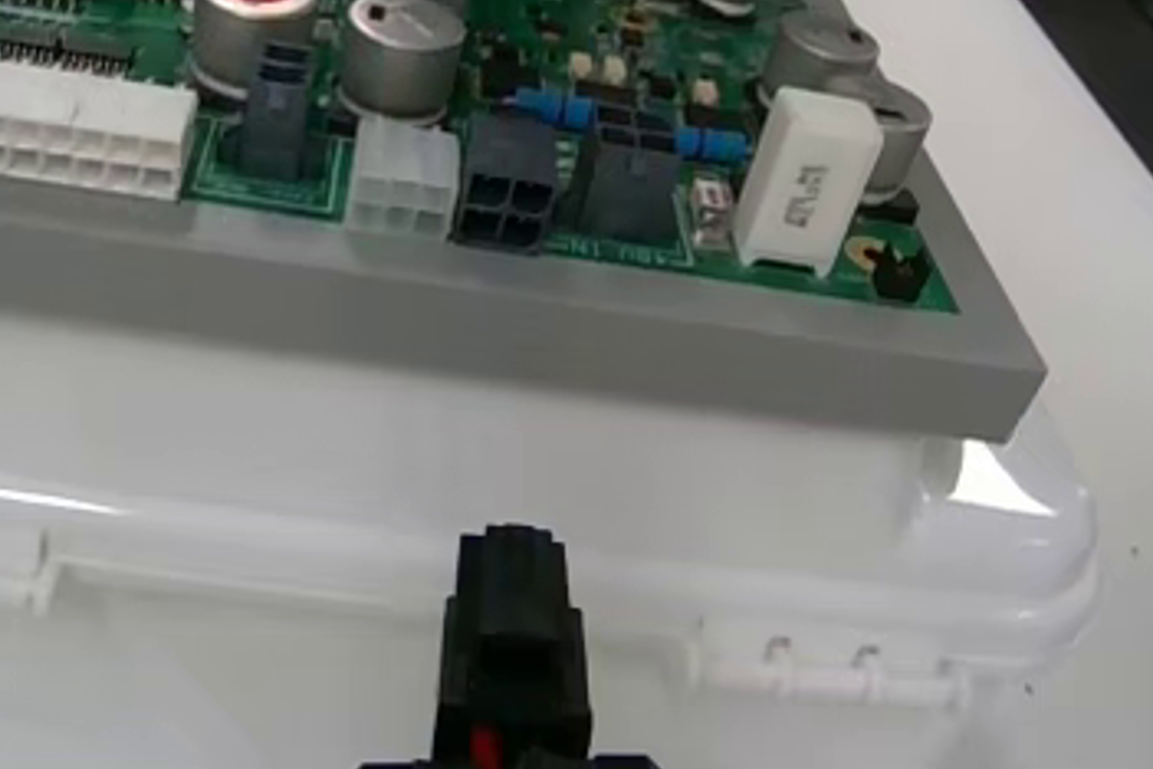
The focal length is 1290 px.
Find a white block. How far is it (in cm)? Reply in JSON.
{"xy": [809, 172], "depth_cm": 17.9}
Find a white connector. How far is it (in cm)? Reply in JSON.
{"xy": [392, 179], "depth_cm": 17.2}
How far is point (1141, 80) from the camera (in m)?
2.535
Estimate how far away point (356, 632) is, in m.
0.215
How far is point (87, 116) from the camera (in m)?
0.168
